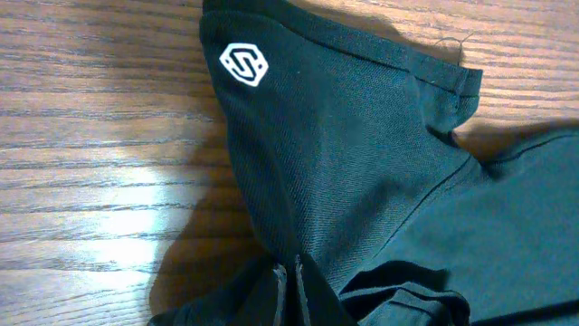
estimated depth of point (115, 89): 4.9 inches
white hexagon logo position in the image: (245, 63)
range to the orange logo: not in this picture
